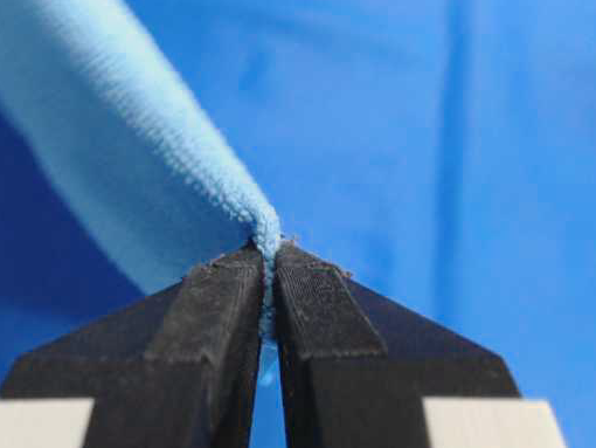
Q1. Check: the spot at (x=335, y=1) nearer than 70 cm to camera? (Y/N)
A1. Y

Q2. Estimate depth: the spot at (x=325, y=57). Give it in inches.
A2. approximately 14.0 in

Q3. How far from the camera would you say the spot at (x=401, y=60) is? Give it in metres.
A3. approximately 0.366 m

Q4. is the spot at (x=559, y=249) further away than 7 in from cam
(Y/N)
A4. Y

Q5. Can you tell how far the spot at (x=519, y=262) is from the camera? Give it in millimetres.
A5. approximately 345 mm

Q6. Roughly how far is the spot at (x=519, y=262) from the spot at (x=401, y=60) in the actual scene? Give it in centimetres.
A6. approximately 11.2 cm

